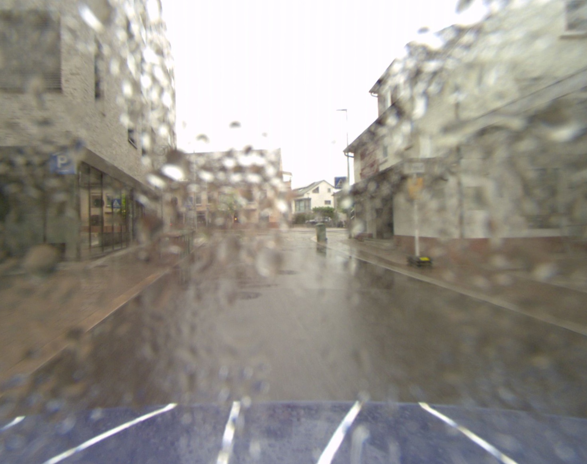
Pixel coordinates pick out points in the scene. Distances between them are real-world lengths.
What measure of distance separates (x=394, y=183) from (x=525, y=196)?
492 cm

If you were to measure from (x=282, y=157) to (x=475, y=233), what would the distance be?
50087 millimetres

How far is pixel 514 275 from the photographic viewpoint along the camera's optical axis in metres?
10.3

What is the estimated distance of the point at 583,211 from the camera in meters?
11.6

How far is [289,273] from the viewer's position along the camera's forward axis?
10.5 metres

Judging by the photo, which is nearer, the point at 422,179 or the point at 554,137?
the point at 554,137

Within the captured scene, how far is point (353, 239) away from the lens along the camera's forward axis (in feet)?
72.9

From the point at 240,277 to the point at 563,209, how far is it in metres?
9.43

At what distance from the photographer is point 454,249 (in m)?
11.5

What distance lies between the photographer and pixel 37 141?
9.02 meters

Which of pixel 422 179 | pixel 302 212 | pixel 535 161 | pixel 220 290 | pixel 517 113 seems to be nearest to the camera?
pixel 220 290

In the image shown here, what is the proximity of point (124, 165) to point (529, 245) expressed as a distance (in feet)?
47.1

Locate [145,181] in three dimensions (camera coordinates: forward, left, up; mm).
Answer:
(18596, 8161, 2751)

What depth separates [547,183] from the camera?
11.8 metres

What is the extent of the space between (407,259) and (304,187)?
68.1m

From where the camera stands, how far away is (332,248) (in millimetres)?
18644

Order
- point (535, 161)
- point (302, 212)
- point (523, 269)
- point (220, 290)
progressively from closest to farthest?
point (220, 290)
point (523, 269)
point (535, 161)
point (302, 212)

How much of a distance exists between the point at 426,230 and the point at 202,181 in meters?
45.2

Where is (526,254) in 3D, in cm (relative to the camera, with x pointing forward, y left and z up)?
(1160, -647, -61)

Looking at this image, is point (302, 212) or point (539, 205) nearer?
point (539, 205)

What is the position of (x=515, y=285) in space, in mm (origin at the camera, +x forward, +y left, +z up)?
(11590, -6178, -1493)

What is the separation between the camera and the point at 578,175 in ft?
38.3

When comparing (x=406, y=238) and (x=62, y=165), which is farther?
(x=406, y=238)
